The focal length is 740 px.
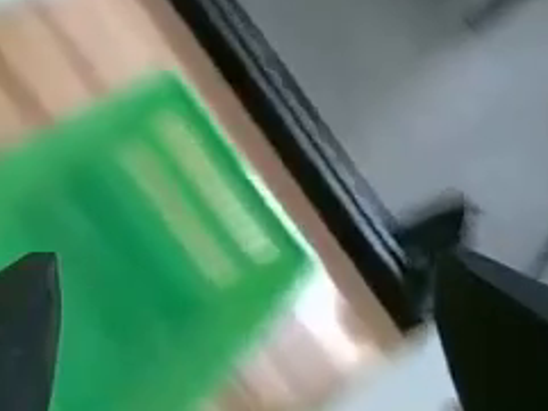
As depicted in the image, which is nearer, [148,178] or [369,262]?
[148,178]

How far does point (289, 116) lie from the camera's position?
451 mm

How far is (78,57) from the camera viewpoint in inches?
14.40

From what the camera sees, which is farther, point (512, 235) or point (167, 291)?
point (512, 235)

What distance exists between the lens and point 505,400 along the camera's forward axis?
91 mm

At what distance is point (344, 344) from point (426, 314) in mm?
67

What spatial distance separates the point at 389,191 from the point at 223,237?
5.556ft

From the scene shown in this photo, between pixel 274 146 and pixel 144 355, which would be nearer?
pixel 144 355

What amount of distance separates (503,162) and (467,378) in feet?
8.327

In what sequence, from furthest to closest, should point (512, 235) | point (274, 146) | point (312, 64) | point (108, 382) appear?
1. point (512, 235)
2. point (312, 64)
3. point (274, 146)
4. point (108, 382)

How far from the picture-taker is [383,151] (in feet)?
6.797

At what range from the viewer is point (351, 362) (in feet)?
1.367

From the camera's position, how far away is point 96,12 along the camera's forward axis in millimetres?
386

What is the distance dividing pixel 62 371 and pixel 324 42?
1.882 m

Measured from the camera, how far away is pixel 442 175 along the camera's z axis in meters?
2.244

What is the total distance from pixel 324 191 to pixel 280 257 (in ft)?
0.369

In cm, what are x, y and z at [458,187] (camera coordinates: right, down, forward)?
(54.1, -5.9, 227.4)

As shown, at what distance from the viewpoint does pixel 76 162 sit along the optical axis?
32.5cm

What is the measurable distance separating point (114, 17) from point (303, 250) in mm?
170

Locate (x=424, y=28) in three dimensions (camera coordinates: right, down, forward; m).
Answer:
(0.504, -0.607, 2.543)

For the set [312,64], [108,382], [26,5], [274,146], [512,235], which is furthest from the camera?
[512,235]

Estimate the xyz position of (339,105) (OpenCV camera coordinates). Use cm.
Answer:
(17.4, -27.4, 201.8)

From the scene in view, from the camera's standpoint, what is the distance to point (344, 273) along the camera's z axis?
17.38 inches
